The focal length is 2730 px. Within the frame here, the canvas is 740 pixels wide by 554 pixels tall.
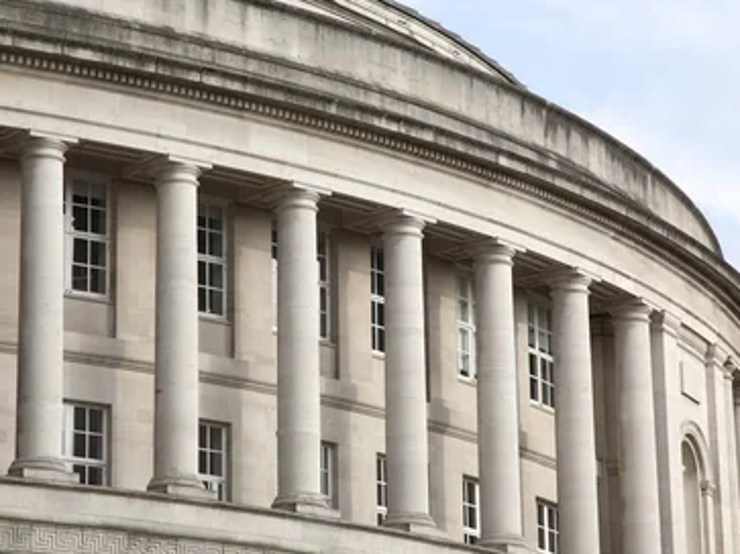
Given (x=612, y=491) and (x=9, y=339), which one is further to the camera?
(x=612, y=491)

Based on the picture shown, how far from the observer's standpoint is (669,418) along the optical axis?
2166 inches

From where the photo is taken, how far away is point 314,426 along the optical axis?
46583mm

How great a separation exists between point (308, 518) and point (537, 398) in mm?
8827

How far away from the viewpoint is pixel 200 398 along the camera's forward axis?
46654 millimetres

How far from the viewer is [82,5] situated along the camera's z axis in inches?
1819

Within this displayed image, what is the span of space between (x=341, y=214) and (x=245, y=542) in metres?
7.11

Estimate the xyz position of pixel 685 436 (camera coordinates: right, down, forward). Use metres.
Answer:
(6.56, 3.32, 56.97)

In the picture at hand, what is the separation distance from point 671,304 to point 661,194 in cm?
259

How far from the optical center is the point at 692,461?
57888 mm

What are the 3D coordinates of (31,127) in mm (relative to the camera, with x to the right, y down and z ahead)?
(-5525, -2446, 44446)

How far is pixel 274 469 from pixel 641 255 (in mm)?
10807

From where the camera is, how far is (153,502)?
4412 cm

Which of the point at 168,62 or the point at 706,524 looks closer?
the point at 168,62

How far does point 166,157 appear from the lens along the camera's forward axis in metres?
45.7

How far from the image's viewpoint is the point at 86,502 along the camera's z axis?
1714 inches

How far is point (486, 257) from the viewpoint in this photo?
166ft

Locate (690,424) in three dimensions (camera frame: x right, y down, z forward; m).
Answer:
(6.63, 3.06, 56.81)

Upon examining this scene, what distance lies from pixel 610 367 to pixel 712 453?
434cm

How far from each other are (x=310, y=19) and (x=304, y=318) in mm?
5606
